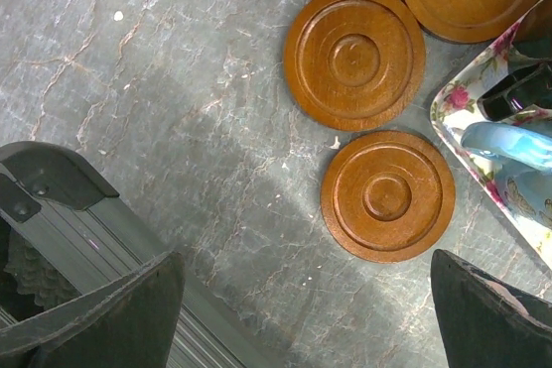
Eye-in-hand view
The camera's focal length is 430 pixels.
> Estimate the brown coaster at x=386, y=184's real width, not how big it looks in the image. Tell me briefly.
Somewhere near 10.8 cm.
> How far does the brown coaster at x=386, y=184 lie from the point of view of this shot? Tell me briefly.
Depth: 35.1 cm.
